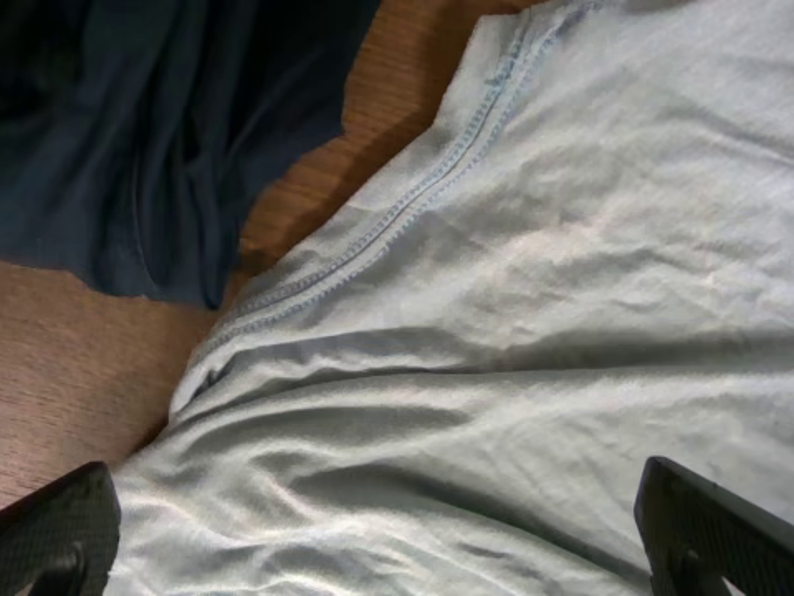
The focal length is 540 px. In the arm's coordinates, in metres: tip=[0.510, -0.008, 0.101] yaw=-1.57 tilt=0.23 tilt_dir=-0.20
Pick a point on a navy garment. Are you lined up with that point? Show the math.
Navy garment: at (80, 129)
Where the gripper would land: (364, 322)
Gap right in the picture ≈ -0.078 m
Gap up in the picture ≈ 0.064 m
Picture right, in the arm's axes = (cos(yaw), sin(yaw)) = (cos(-1.57), sin(-1.57)) = (0.001, -1.000)
Picture up, in the arm's axes = (-sin(yaw), cos(yaw)) = (1.000, 0.001)
Move = gap right × picture right + gap up × picture up = -0.078 × (0.001, -1.000) + 0.064 × (1.000, 0.001) = (0.064, 0.078) m
New position = tip + move = (0.510, -0.008) + (0.064, 0.078) = (0.574, 0.070) m
Length of the move = √(0.064² + 0.078²) = 0.101 m
Lined up (within 0.02 m)? 0.101 ≥ 0.02, so no
